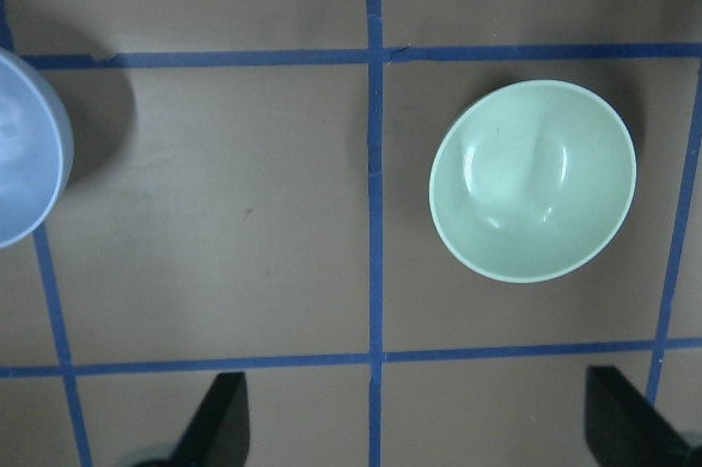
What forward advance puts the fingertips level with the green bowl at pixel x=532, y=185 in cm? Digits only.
25.7

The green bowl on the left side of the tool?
No.

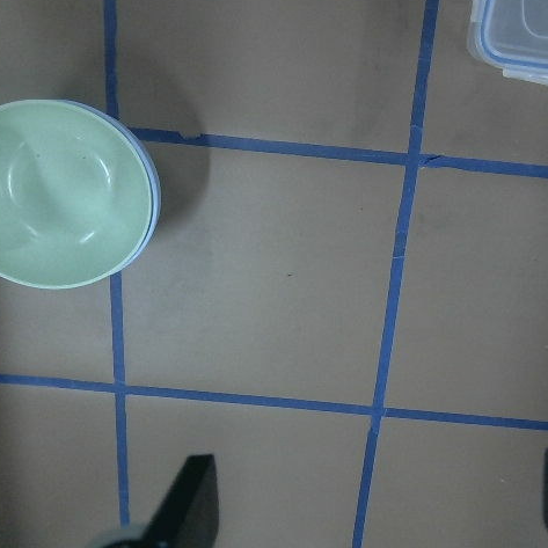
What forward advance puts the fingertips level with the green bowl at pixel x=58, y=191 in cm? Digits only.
28.5

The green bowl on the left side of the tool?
Yes.

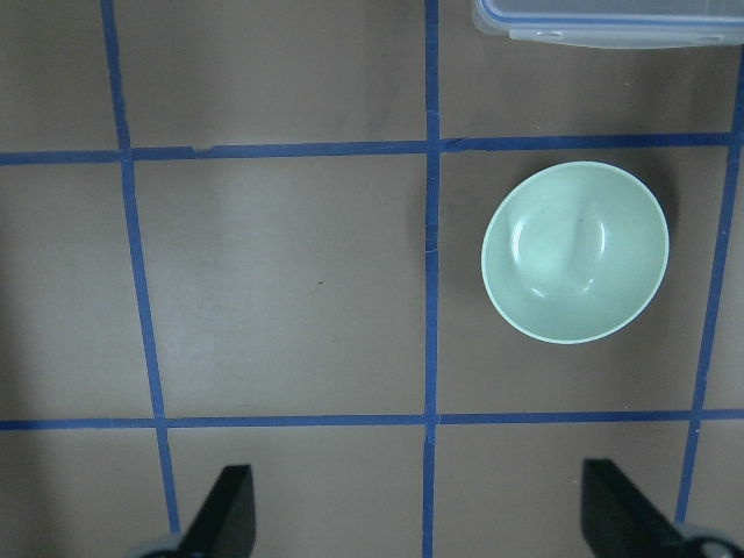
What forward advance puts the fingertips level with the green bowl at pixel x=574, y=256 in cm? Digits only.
29.2

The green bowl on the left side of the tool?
No.

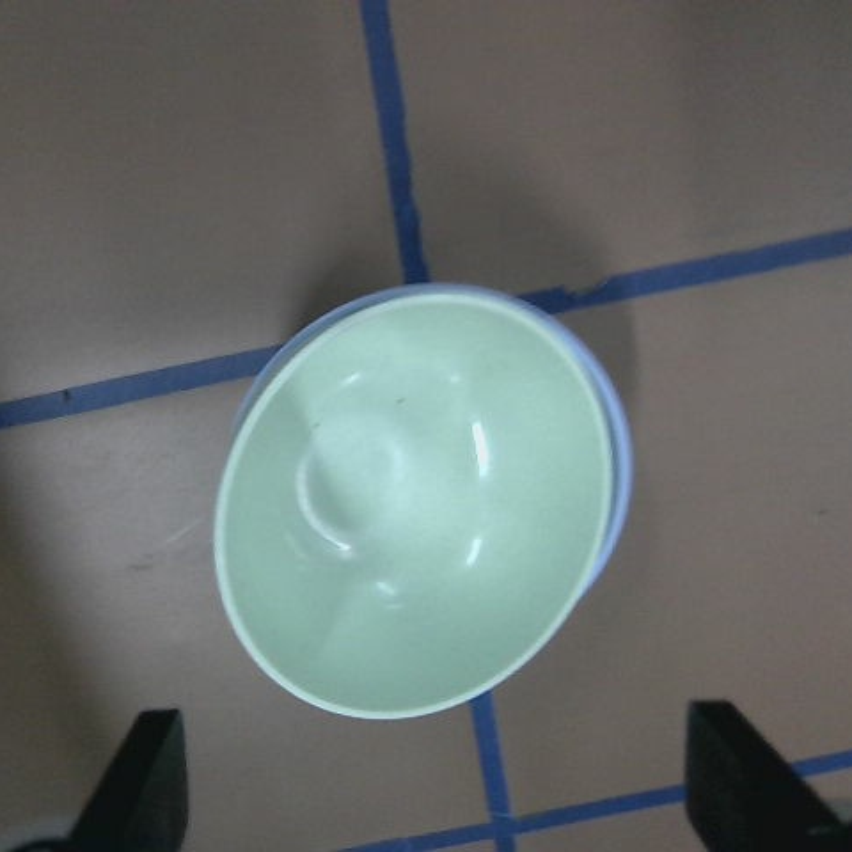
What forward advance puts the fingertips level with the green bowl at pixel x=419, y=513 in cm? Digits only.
16.1

